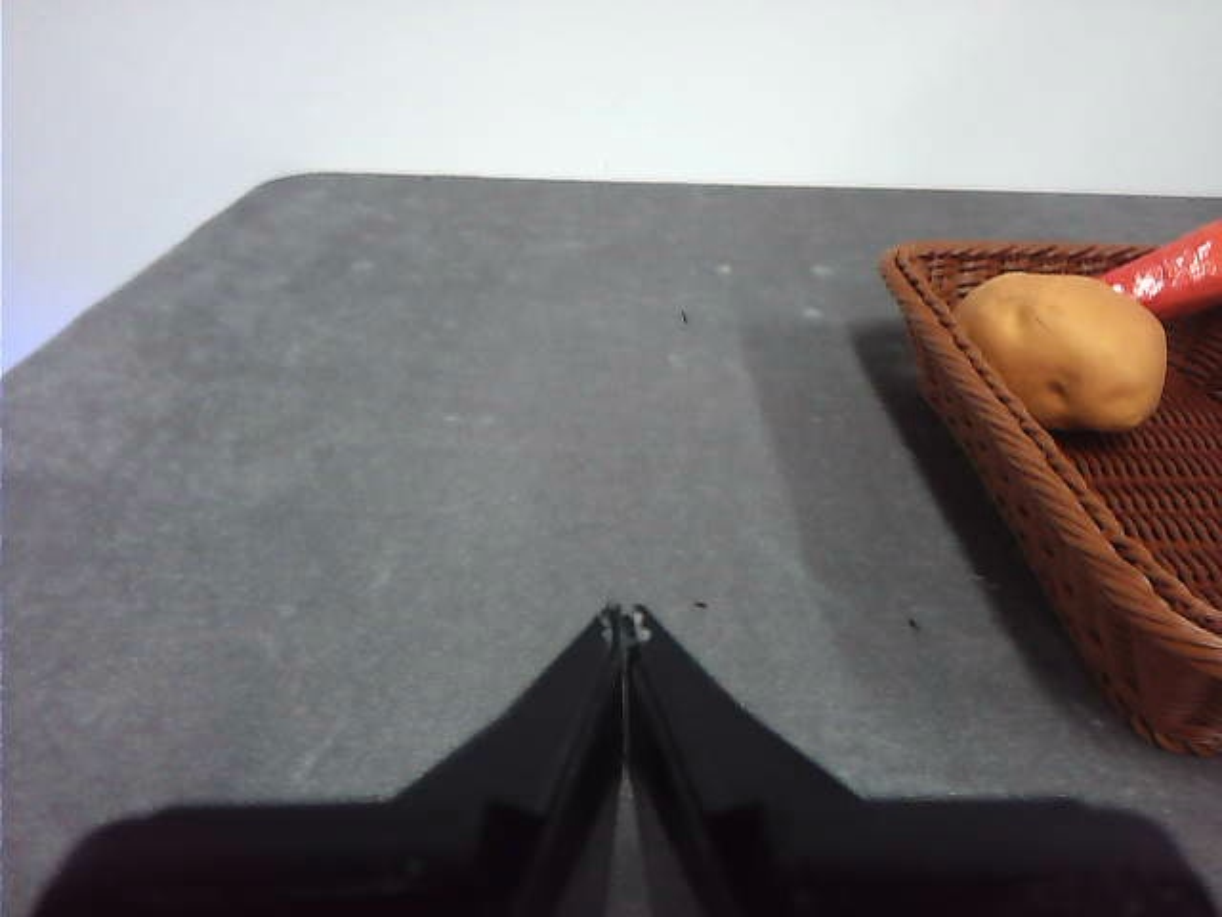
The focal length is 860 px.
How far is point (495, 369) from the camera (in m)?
0.45
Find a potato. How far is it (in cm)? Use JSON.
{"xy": [1075, 344], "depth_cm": 34.4}
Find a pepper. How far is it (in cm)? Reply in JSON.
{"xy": [1177, 277], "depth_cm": 40.6}
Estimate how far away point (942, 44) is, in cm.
68.2
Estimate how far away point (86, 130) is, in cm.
70.0
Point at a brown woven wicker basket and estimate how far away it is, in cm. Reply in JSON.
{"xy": [1156, 505], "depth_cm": 33.7}
